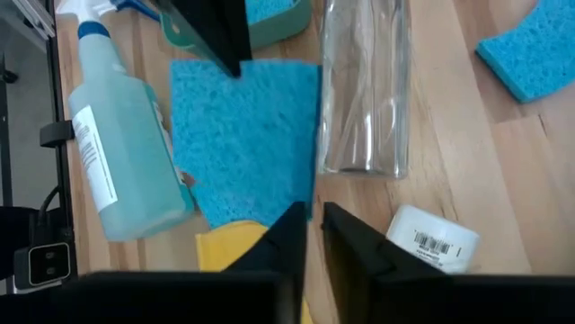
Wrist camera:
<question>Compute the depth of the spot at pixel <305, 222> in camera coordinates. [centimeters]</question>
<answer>8.6</answer>
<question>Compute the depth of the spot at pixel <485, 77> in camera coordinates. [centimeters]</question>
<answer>26.5</answer>
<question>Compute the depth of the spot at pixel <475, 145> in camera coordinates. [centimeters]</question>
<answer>26.3</answer>
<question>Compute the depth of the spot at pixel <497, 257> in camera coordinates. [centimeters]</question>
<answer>25.1</answer>
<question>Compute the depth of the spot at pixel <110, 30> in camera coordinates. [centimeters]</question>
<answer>39.5</answer>
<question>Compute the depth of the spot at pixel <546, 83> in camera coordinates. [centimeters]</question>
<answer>23.7</answer>
